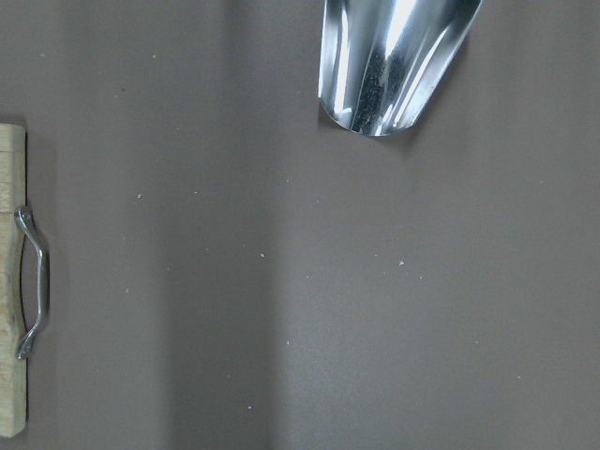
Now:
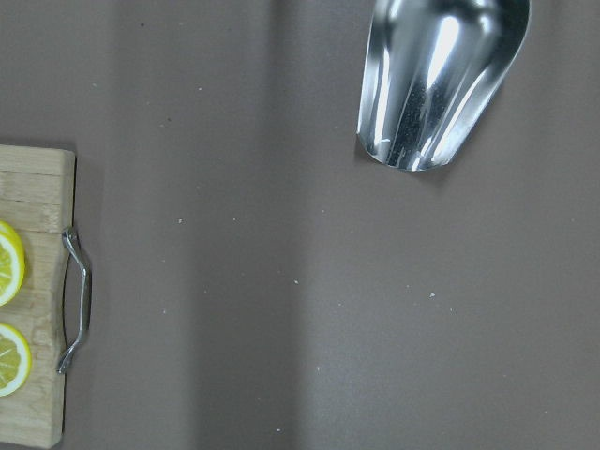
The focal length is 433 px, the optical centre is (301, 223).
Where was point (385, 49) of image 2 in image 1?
[344, 10]
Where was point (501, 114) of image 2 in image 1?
[465, 75]
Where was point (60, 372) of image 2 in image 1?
[20, 358]
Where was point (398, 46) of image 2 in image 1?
[357, 8]
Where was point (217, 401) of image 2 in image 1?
[185, 381]
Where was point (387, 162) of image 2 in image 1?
[351, 128]
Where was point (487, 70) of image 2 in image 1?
[449, 27]
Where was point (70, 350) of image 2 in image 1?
[30, 334]
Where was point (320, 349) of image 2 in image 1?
[289, 323]
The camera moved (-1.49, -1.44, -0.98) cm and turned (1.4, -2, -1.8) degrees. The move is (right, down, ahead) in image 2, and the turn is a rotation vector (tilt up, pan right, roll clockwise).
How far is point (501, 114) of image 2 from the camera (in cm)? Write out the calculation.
In image 1: (465, 75)
Lens distortion: small
Corrected for the turn = (465, 75) rotated by (-1.4, 2, 1.8) degrees = (486, 90)
Disparity in y = 90 - 114 = -24 px
Pixels from centre = 90 - 223 = -133 px
Depth = (focal length × move down - pixels from centre × move ahead) / disparity = (433 × (-1.44) - (-133) × (-0.98)) / (-24) = (-623.52 - 130.34) / (-24) = -753.86 / (-24) = 31.4 cm
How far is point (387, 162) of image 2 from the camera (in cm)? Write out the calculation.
In image 1: (351, 128)
Lens distortion: small
Corrected for the turn = (351, 128) rotated by (-1.4, 2, 1.8) degrees = (369, 140)
Disparity in y = 140 - 162 = -22 px
Pixels from centre = 140 - 223 = -83 px
Depth = (focal length × move down - pixels from centre × move ahead) / disparity = (433 × (-1.44) - (-83) × (-0.98)) / (-22) = (-623.52 - 81.34) / (-22) = -704.86 / (-22) = 32.0 cm
